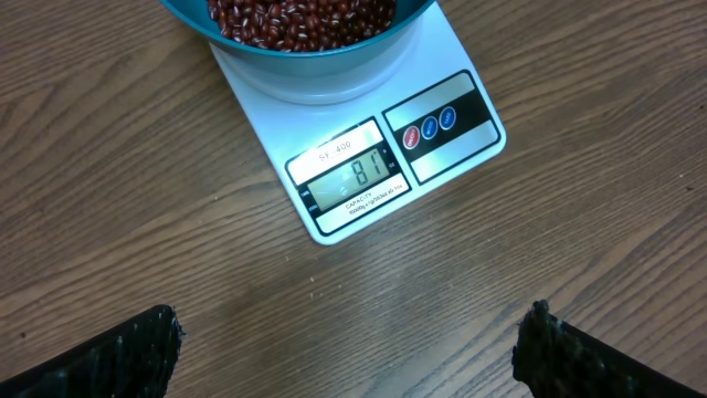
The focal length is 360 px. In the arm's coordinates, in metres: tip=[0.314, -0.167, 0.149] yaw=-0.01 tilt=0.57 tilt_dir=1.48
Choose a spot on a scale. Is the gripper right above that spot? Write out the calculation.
Scale: at (371, 132)
Where the gripper would land: (341, 274)
Error right in the picture ≈ 0.018 m
Error up in the picture ≈ 0.094 m
Picture right, in the arm's axes = (cos(yaw), sin(yaw)) = (cos(-0.01), sin(-0.01)) = (1.000, -0.010)
Picture up, in the arm's axes = (-sin(yaw), cos(yaw)) = (0.010, 1.000)
Move = error right × picture right + error up × picture up = 0.018 × (1.000, -0.010) + 0.094 × (0.010, 1.000) = (0.019, 0.094) m
Target = tip + move = (0.314, -0.167) + (0.019, 0.094) = (0.333, -0.073) m
Distance to move = √(0.019² + 0.094²) = 0.096 m
Lined up (within 0.02 m)? 0.096 ≥ 0.02, so no
